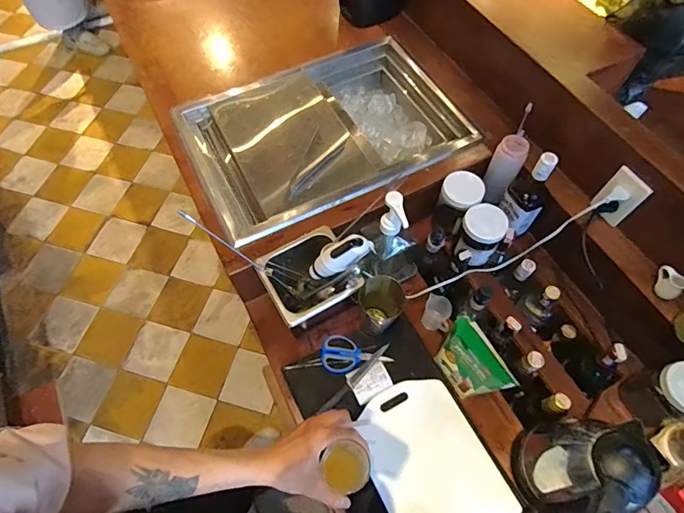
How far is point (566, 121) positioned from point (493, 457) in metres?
0.718

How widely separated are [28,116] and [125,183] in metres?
0.796

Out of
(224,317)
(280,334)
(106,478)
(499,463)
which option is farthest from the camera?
(224,317)

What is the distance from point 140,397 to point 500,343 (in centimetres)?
129.5

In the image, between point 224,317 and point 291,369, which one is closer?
point 291,369

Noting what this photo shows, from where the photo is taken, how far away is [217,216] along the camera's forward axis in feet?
2.838

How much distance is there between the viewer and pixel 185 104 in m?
1.034

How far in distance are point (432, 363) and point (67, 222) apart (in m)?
1.814

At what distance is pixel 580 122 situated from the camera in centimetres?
86.7

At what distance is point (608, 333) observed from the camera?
83.7 centimetres

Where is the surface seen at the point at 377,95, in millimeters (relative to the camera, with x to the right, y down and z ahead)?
(100, -456, 1166)

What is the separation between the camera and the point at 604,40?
3.000 feet

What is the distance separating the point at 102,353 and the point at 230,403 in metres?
0.548

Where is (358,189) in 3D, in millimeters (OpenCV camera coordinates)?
(36, -150, 919)

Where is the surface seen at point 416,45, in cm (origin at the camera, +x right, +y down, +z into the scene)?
(20.6, -58.4, 113.9)

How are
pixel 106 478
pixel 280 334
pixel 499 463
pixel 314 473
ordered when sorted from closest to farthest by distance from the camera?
pixel 106 478 → pixel 314 473 → pixel 499 463 → pixel 280 334

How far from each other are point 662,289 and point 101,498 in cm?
92.0

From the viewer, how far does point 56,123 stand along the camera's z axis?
225.8 centimetres

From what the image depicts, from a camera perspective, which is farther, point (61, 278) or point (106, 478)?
point (61, 278)

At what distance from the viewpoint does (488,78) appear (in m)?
1.049

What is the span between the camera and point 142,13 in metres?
1.241

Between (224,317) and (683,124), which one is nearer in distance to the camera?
(683,124)

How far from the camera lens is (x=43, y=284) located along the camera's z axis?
1.741 m
